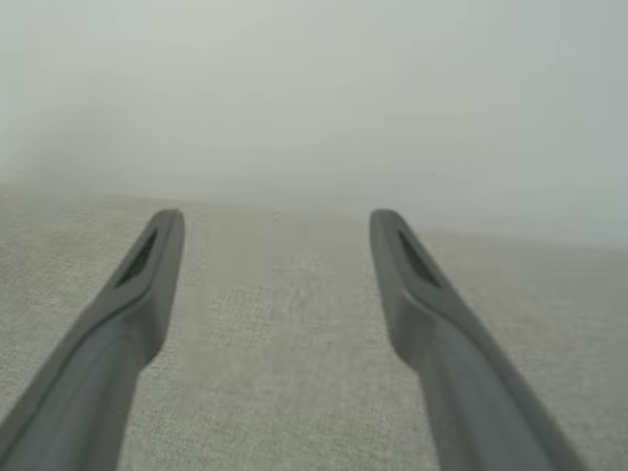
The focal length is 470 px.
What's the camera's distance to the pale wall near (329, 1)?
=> 49.8 cm
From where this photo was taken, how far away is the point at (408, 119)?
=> 54.9 cm
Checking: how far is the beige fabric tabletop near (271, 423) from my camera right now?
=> 24.9 cm
